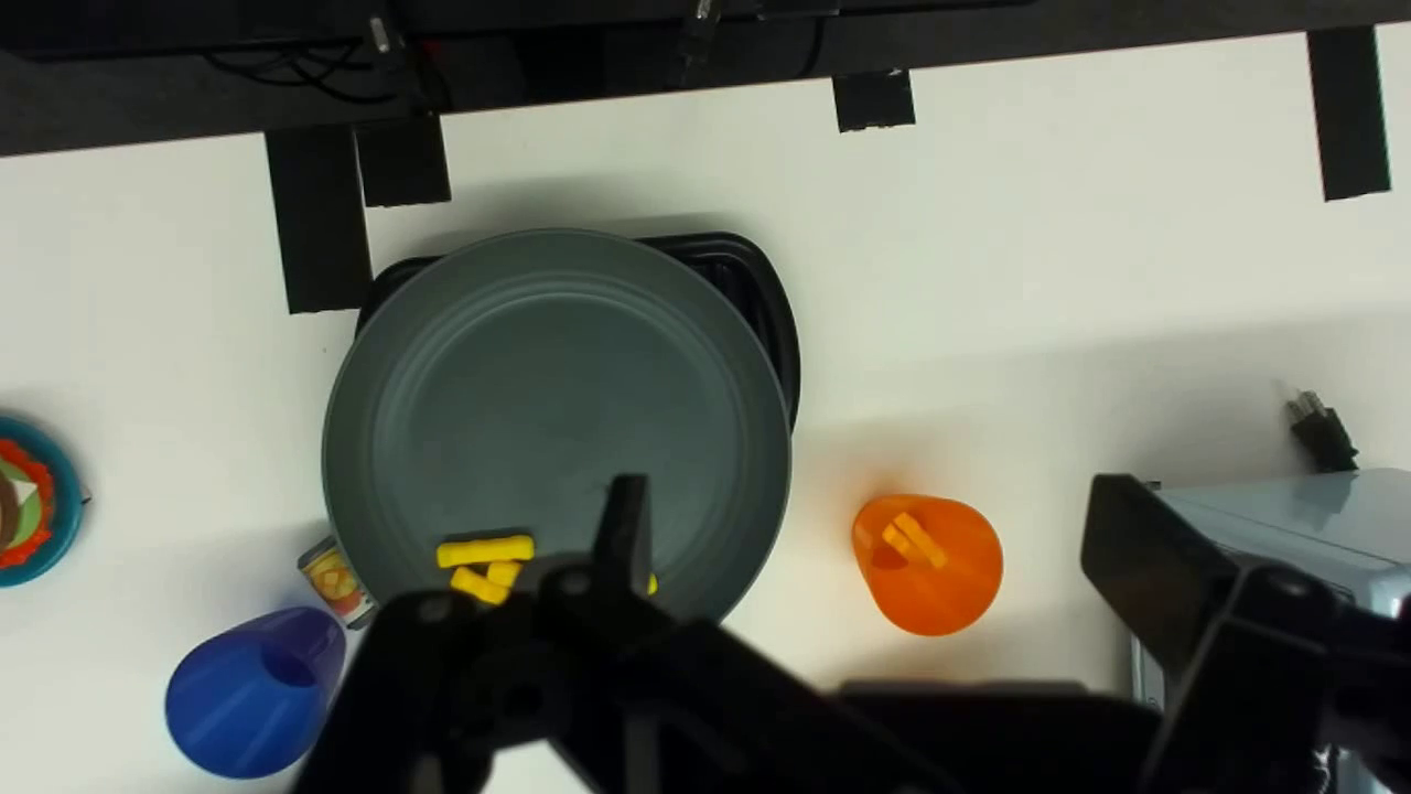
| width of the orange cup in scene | 76 mm. |
